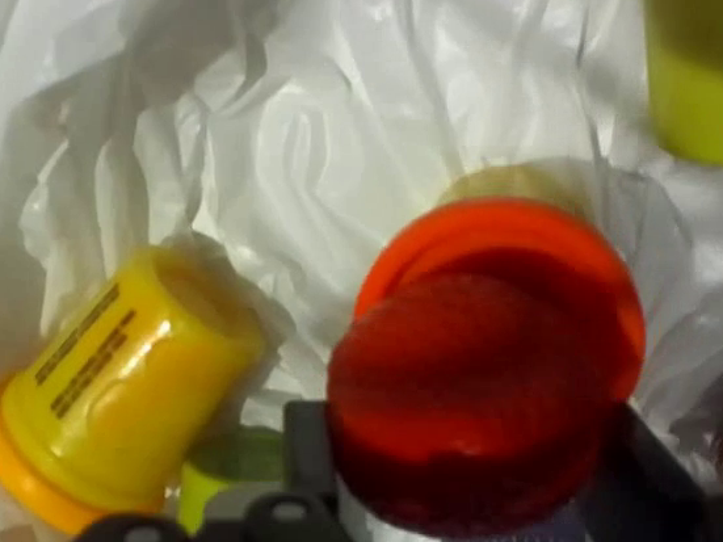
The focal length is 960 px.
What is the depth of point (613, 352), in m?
0.164
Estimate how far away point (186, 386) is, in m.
0.210
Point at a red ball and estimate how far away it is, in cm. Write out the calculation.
Pixel: (470, 398)
Edges: (329, 428), (605, 382)
Apparent size = sqrt((605 - 329)^2 + (428 - 382)^2) = 280 px
True size: about 4.3 cm
Depth = focal length * true size / apparent size = 960 * 4.3 / 280 = 14.7 cm
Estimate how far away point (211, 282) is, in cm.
22.3
